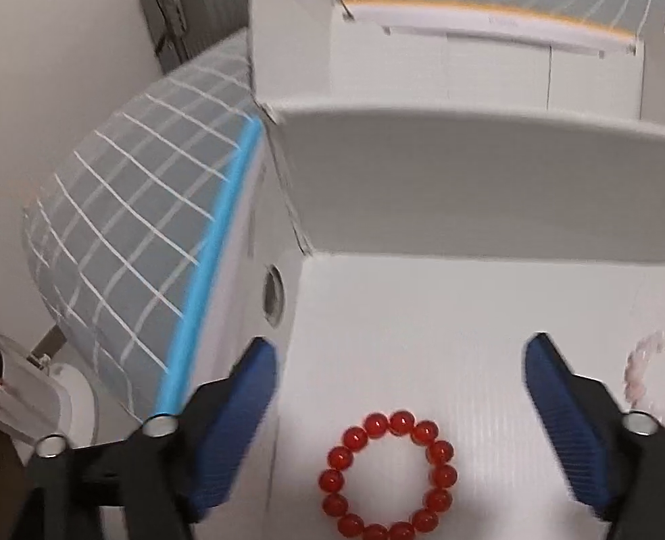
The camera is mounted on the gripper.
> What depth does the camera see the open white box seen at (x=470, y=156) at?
It's 19.9 cm away.
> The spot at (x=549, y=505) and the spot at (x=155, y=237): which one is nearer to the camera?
Going with the spot at (x=549, y=505).
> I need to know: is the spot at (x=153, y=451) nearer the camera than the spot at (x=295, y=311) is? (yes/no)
yes
